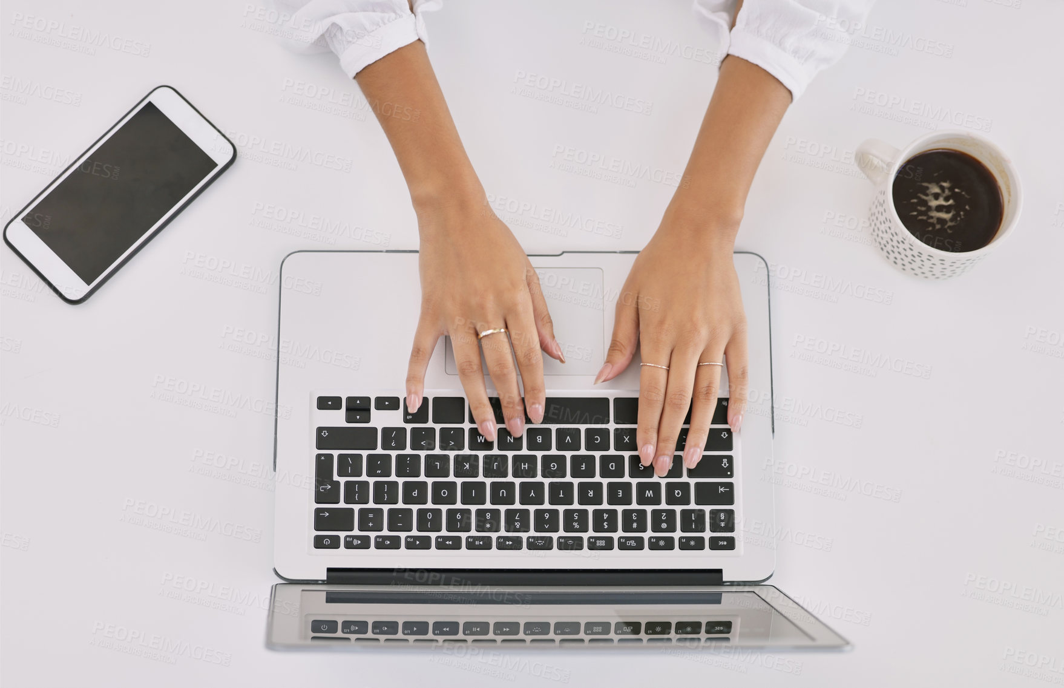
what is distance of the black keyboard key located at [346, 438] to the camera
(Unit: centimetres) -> Roughly 55.8 centimetres.
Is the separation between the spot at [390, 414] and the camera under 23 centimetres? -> No.
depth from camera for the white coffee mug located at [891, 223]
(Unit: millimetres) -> Looks like 557 millimetres.
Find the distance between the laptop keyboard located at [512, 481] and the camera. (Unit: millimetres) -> I'd estimate 553 millimetres.
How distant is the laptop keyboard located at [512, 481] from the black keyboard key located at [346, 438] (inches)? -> Approximately 4.3 inches.
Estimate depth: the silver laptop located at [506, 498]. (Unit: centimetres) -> Approximately 55.2 centimetres.
